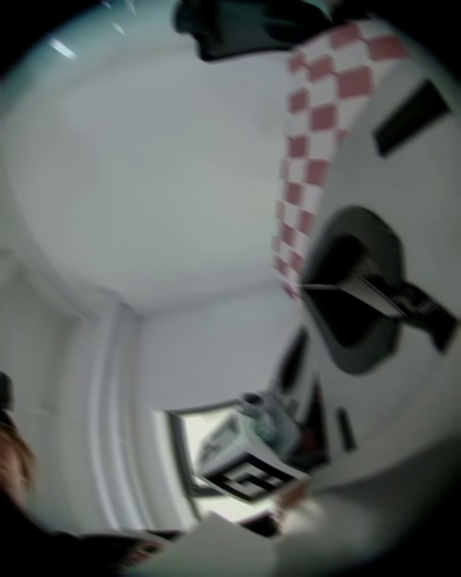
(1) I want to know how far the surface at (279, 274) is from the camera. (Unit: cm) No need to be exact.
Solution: 57 centimetres.
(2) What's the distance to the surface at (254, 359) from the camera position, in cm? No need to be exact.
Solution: 121 centimetres.
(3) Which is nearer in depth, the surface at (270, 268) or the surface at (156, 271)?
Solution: The surface at (156, 271).
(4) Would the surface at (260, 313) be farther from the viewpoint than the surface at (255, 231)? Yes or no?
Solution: Yes.
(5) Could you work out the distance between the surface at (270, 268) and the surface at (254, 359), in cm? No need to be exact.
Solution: 97 centimetres.
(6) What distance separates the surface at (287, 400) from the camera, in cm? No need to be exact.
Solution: 10 centimetres.
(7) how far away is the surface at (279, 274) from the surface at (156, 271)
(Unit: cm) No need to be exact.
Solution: 106 centimetres.
